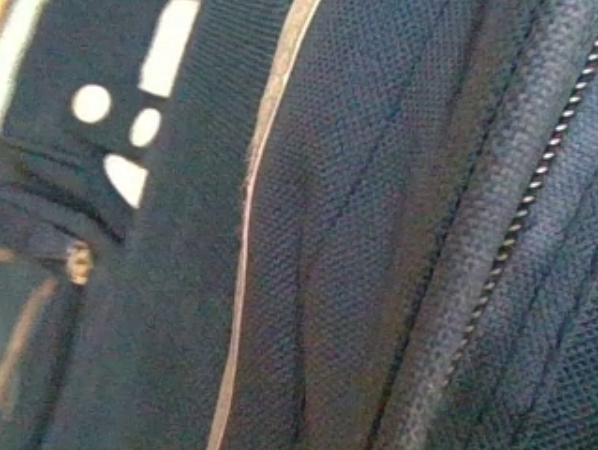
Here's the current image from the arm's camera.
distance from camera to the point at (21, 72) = 13.1 inches
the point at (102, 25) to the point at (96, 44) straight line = 0.3 inches
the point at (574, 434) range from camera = 4.0 inches
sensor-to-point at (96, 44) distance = 12.0 inches
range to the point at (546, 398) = 4.0 inches
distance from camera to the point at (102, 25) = 12.0 inches
